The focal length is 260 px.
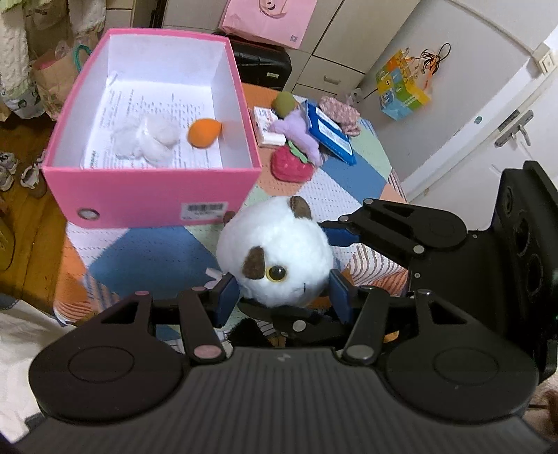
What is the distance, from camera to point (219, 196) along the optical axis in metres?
0.250

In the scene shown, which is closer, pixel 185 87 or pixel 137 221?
pixel 137 221

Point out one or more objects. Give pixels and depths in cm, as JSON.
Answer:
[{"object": "patchwork quilt", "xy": [352, 175], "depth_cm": 46.7}, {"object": "lilac plush", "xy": [300, 131], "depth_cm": 40.7}, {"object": "orange soft ball", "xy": [204, 133], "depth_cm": 33.4}, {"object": "pink cardboard box", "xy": [146, 192], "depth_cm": 21.1}, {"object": "white cotton wad", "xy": [146, 138], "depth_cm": 27.4}, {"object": "blue booklet", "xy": [330, 129], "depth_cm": 44.3}]

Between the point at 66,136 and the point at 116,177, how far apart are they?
0.098 m

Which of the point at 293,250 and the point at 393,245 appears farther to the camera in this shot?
the point at 393,245

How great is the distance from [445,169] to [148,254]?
1072 millimetres

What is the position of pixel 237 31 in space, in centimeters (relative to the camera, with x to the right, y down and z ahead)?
(-16.4, -67.9, 77.7)

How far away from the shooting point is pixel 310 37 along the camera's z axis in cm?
98.4

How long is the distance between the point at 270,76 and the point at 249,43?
164 millimetres

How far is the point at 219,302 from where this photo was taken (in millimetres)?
108

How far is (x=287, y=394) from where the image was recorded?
44 mm

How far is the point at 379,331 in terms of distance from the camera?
6.8 centimetres

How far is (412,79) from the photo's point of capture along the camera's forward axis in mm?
815

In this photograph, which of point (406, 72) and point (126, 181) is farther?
point (406, 72)

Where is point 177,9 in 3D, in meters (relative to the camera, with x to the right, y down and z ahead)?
(-0.415, -0.819, 0.731)

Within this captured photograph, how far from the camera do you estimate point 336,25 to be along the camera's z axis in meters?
0.934

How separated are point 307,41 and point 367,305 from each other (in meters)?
1.238

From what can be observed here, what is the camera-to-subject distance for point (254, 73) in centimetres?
88.7
